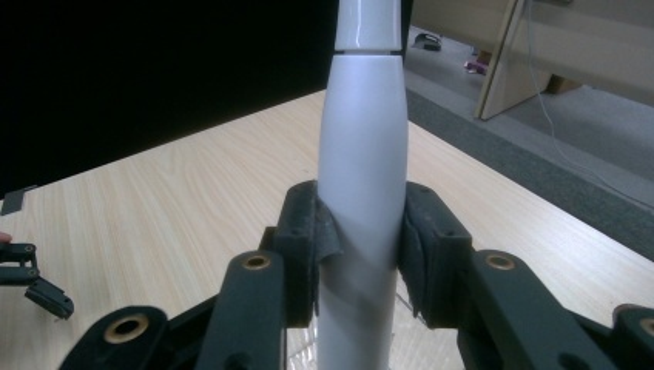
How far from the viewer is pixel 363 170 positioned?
0.085 m

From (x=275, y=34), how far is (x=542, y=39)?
1.337m

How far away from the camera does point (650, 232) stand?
1.270 m

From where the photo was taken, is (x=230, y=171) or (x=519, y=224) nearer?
(x=519, y=224)

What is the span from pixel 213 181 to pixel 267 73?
29.0 cm

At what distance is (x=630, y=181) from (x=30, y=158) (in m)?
2.004

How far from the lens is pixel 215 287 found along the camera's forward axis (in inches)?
13.08

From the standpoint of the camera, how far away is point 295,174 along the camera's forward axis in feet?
1.503

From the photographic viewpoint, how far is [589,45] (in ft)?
4.244

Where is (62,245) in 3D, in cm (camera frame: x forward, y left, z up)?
(37.6, 29.9, -6.9)

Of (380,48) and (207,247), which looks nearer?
(380,48)

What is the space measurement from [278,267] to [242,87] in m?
0.621

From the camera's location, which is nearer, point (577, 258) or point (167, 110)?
point (577, 258)

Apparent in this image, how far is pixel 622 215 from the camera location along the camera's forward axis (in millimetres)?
1332

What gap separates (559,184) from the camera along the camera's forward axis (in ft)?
4.800

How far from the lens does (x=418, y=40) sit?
261.3cm

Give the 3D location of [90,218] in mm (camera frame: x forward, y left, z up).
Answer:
(407, 289, -41)

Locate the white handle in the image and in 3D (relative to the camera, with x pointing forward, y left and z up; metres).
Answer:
(363,191), at (0.086, -0.009, -0.002)
